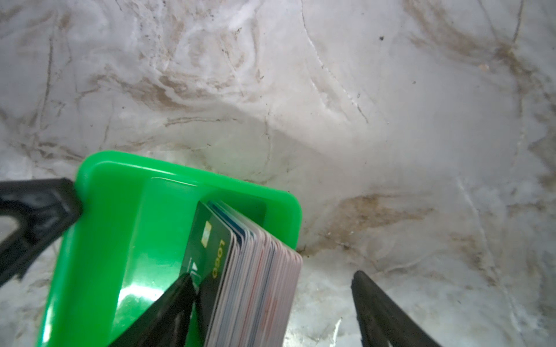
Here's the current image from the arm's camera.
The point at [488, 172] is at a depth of 0.119 m.
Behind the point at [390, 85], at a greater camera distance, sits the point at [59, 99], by 0.027 m.
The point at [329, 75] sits 0.133 m from the camera.
